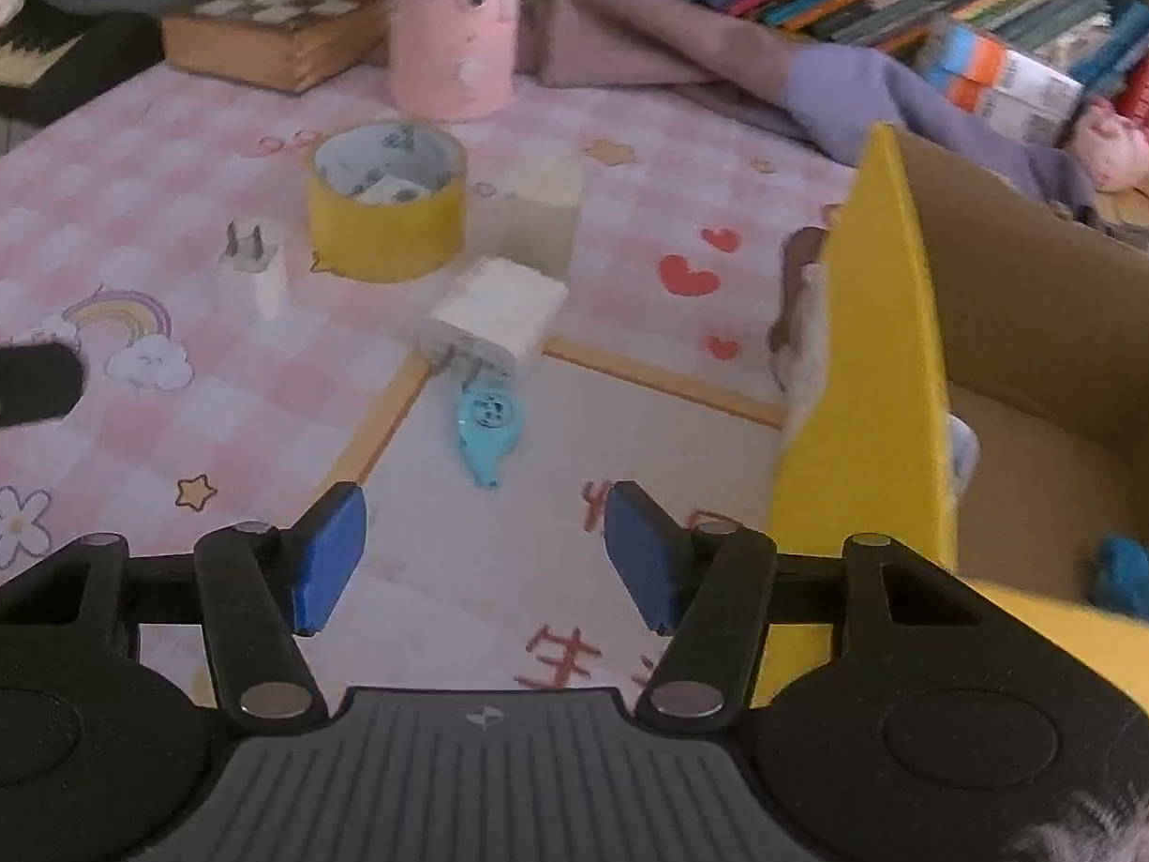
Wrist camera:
Since the yellow cardboard box at column 870, row 361 won't move, the blue teardrop correction tape must go to the right in the image to meet it.
In the photo, the white charger block at column 504, row 314 appears, relative to the small white plug, more to the right.
To reach the cream cube at column 545, row 194, the yellow cardboard box at column 870, row 361 would have to move horizontally in the image, toward the left.
Considering only the image's vertical axis, the way the cream cube at column 545, row 194 lies from the blue teardrop correction tape is up.
Camera depth of the yellow cardboard box at column 870, row 361 relative to the small white plug: closer.
the depth move for the yellow cardboard box at column 870, row 361 to reach the white charger block at column 504, row 314, relative to the camera, is farther
the depth move for the cream cube at column 545, row 194 to reach the yellow cardboard box at column 870, row 361, relative to the camera, is closer
